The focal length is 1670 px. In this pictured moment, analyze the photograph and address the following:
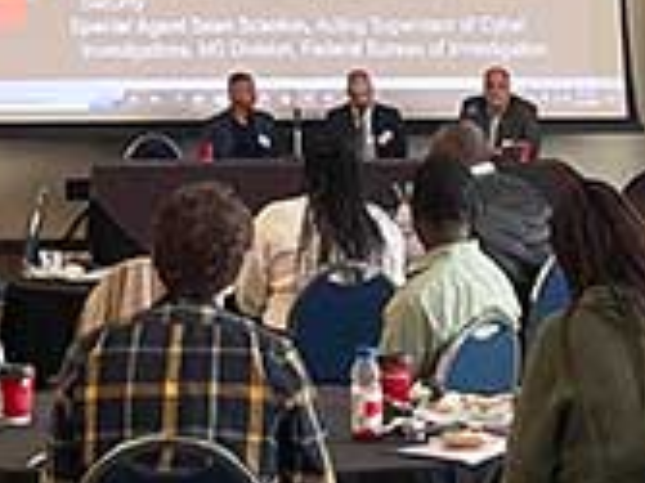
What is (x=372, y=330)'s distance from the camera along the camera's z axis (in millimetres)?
4267

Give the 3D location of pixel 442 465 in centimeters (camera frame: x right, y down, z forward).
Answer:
(20, 37, 278)

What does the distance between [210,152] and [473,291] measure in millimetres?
5614

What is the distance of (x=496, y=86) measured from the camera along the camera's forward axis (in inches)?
383

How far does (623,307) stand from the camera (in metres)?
2.51

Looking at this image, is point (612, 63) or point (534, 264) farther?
point (612, 63)

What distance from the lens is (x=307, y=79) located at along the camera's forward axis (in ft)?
34.8

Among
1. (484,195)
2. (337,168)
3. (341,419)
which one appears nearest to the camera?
(341,419)

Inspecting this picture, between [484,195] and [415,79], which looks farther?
[415,79]

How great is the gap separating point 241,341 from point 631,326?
58 centimetres

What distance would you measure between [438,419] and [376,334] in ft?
3.58

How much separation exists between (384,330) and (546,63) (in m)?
6.93

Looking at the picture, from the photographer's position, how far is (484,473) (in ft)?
9.32

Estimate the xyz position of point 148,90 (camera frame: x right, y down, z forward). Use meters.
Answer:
(-1.10, -0.95, 10.48)

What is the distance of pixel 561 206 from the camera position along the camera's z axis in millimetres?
2587

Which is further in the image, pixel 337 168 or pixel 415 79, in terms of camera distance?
pixel 415 79

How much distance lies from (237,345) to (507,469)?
0.47 metres

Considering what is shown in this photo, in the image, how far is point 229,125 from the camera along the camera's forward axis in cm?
971

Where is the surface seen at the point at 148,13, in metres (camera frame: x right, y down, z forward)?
(-1.10, -1.44, 10.49)

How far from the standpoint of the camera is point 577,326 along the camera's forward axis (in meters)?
2.51

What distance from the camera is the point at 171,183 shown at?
7.79 meters

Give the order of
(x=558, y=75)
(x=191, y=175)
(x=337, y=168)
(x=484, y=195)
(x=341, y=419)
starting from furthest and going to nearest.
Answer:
(x=558, y=75) → (x=191, y=175) → (x=484, y=195) → (x=337, y=168) → (x=341, y=419)

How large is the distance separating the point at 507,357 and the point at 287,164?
4347 mm
